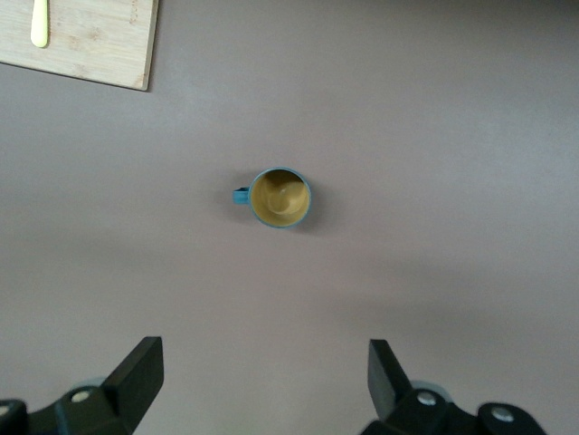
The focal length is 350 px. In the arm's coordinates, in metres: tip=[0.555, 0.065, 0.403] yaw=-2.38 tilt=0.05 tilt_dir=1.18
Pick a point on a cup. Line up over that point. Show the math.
Cup: at (278, 197)
Spot straight below the gripper: (293, 221)
Gap right in the image ≈ -0.024 m
Gap up in the image ≈ 0.040 m
Image right, in the arm's axes = (cos(yaw), sin(yaw)) = (cos(-2.38), sin(-2.38)) = (-0.724, -0.690)
Image up, in the arm's axes = (-sin(yaw), cos(yaw)) = (0.690, -0.724)
Move = gap right × image right + gap up × image up = -0.024 × (-0.724, -0.690) + 0.040 × (0.690, -0.724) = (0.045, -0.012) m
Goal = tip + move = (0.555, 0.065) + (0.045, -0.012) = (0.600, 0.053) m
Distance to move = √(0.045² + (-0.012)²) = 0.047 m
Lined up before moving (within 0.02 m)? 0.047 ≥ 0.02, so no
